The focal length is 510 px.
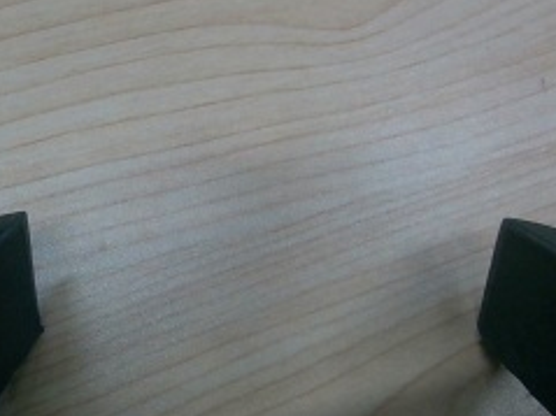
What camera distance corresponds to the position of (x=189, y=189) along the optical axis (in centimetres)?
11.0

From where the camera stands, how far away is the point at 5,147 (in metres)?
0.11

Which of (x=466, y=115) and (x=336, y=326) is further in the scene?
(x=466, y=115)

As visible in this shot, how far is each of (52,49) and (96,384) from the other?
3.34 inches

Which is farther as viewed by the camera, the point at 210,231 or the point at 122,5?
the point at 122,5

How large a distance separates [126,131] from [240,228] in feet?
0.12

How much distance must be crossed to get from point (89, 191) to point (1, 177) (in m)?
0.02

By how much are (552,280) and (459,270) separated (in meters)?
0.03

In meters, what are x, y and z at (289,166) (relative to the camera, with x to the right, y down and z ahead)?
(0.002, -0.009, 0.116)

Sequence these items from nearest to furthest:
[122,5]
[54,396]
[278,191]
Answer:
1. [54,396]
2. [278,191]
3. [122,5]

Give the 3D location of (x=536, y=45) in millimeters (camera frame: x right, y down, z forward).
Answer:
(66, -42, 142)

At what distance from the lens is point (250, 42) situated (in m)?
0.13

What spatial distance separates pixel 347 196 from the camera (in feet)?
0.37

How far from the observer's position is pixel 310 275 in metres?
0.10

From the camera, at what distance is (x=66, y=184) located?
0.352ft

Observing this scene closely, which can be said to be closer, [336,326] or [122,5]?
[336,326]

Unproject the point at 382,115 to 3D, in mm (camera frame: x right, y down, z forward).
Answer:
(24, -22, 126)

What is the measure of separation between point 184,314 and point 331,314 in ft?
0.10

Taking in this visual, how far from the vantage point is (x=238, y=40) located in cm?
13.2

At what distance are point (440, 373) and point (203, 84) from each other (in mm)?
82

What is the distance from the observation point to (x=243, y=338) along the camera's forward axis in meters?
0.10

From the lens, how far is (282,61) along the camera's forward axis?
13.0cm

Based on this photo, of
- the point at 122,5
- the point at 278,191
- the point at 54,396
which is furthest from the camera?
the point at 122,5
